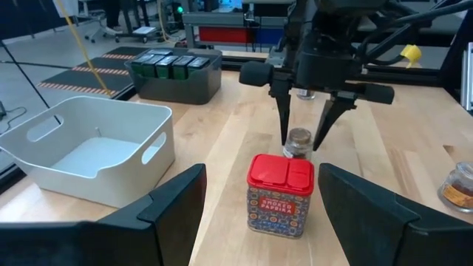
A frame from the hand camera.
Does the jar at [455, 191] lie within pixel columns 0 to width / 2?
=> no
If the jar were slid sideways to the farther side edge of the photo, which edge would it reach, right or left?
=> left
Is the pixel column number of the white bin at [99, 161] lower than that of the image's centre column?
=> yes
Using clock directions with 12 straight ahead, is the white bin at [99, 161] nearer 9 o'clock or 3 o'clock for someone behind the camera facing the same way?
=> 9 o'clock
